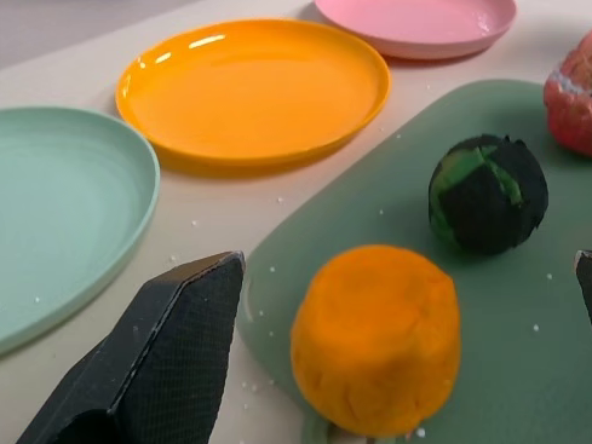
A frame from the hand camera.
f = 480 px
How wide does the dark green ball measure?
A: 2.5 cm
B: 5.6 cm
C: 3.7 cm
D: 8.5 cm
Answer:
B: 5.6 cm
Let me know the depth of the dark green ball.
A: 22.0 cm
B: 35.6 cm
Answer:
A: 22.0 cm
